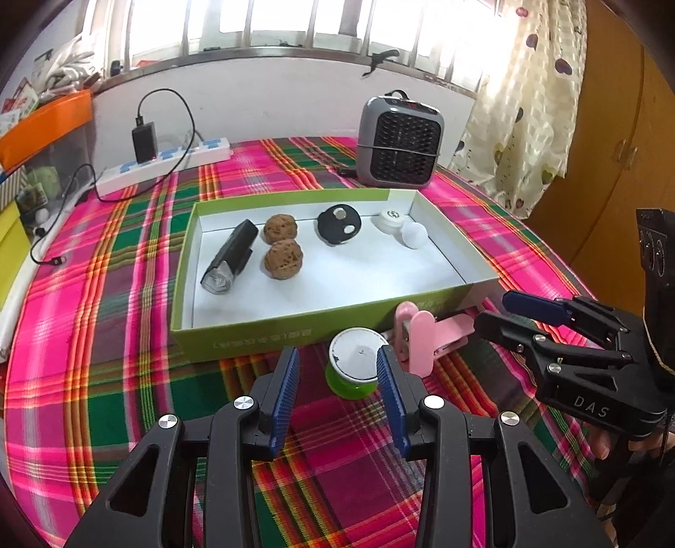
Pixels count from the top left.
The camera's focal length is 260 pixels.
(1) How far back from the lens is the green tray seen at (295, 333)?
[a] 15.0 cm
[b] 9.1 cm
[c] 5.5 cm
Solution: a
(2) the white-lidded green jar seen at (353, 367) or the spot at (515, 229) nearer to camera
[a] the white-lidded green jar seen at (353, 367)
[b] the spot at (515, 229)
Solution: a
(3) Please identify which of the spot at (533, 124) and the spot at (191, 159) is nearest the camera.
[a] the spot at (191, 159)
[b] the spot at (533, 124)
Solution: a
